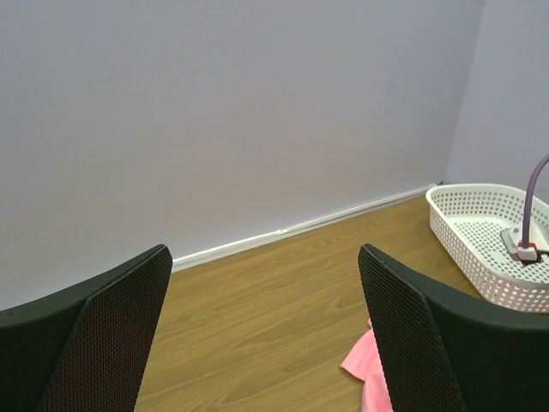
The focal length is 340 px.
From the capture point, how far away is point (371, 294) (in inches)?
5.15

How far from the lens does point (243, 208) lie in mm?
755

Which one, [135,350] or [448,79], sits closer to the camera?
[135,350]

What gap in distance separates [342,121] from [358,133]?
6.0 centimetres

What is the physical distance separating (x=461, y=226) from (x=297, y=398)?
1.848 feet

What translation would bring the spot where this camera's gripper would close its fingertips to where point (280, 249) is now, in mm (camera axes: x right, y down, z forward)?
(14, 69, 601)

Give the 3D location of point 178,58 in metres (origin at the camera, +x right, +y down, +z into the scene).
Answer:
(-0.164, -0.253, 0.556)

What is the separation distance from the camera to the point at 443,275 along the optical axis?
661mm

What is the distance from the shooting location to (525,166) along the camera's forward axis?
803mm

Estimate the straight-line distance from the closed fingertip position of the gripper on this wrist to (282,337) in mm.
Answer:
439

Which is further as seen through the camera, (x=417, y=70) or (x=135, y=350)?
(x=417, y=70)

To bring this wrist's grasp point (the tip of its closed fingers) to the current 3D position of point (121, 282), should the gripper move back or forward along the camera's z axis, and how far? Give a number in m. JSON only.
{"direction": "back", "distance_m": 0.046}

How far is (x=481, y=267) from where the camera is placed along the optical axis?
0.574 m

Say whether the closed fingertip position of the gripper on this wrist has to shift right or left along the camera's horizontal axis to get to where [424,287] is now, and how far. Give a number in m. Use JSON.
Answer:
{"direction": "right", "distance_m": 0.047}

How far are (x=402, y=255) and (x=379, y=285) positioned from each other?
0.644 m

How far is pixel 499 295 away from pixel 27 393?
667 mm

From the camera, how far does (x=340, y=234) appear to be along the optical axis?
0.794 metres

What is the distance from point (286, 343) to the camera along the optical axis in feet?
1.755

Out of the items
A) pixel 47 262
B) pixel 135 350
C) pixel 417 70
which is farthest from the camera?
pixel 417 70

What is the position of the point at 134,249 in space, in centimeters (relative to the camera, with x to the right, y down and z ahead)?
(-29.2, 7.9, 68.4)

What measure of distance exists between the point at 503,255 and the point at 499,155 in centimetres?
30.3

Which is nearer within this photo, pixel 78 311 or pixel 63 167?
pixel 78 311

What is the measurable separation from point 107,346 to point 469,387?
9.2 cm

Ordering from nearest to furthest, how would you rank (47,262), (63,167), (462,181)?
1. (63,167)
2. (47,262)
3. (462,181)

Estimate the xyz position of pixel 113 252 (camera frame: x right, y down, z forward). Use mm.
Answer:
(-327, 84, 668)

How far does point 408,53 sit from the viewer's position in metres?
0.752

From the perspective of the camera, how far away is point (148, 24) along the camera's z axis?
51.5 centimetres
